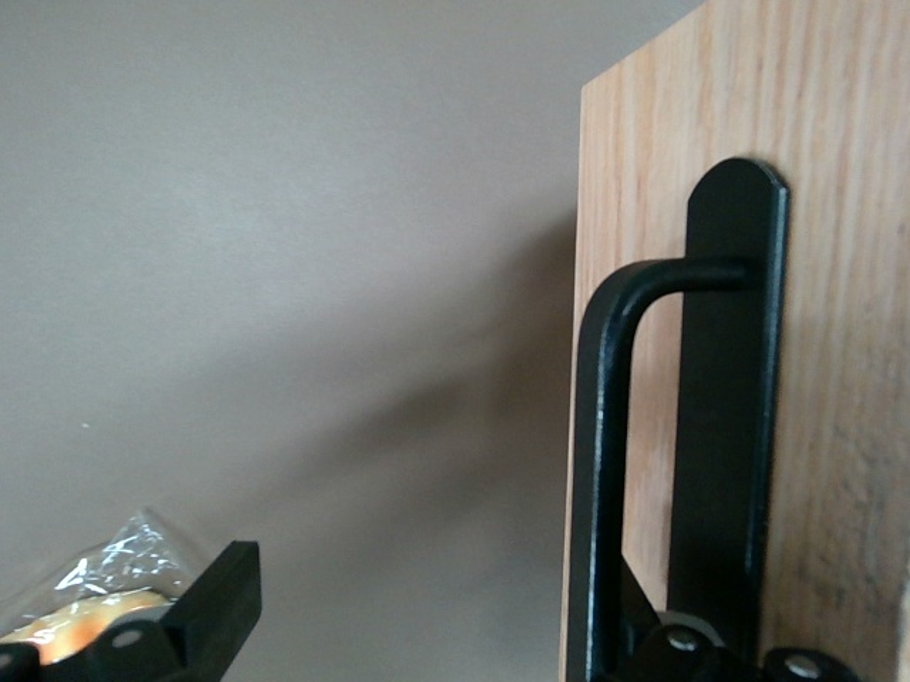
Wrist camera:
Next target the handle at [612, 471]: what gripper-frame move gets the fingertips there in inches?
Right by 1.6 inches, up by 1.5 inches, back by 2.0 inches.
